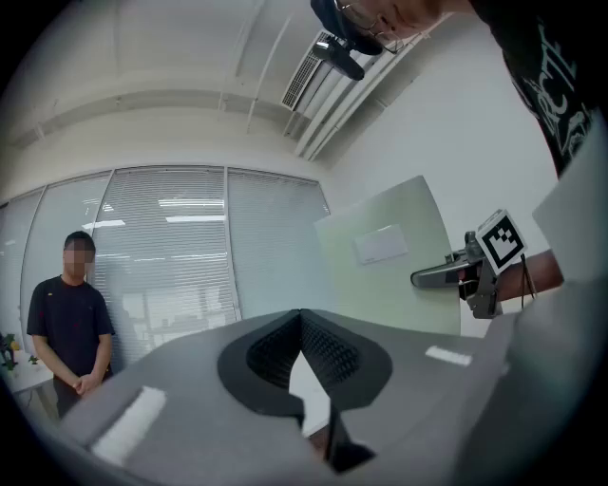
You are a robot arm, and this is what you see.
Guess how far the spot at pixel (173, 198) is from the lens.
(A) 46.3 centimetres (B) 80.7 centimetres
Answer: B
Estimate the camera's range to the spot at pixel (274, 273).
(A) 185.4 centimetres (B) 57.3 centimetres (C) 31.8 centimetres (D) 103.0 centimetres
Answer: D
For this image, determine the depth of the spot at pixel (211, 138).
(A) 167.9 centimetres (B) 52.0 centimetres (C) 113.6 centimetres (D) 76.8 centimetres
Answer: C
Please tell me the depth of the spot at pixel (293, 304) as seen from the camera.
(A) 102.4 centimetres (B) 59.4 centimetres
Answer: A
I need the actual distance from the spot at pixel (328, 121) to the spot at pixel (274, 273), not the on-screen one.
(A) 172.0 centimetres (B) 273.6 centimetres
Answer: A
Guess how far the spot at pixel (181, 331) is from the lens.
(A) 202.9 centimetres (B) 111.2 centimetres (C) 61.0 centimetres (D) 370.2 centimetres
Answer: C
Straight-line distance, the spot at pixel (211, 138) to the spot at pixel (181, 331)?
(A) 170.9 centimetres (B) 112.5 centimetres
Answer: A
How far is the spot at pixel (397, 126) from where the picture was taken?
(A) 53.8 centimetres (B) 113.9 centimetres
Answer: B
